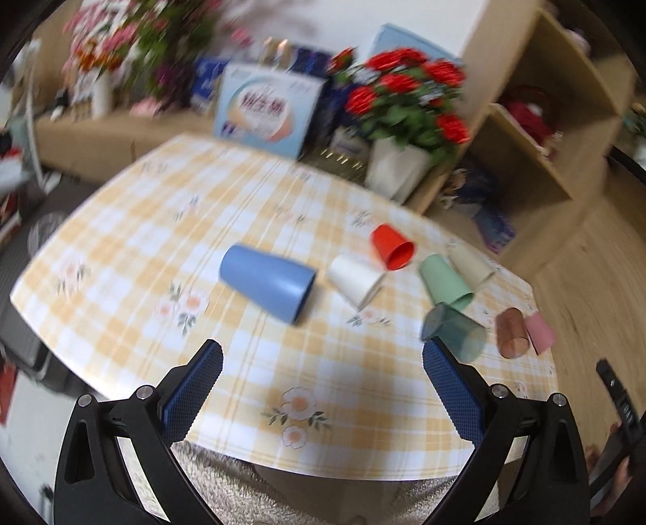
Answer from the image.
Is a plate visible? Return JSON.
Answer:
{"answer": false}
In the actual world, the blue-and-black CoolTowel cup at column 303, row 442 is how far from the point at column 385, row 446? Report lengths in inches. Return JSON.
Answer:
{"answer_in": null}
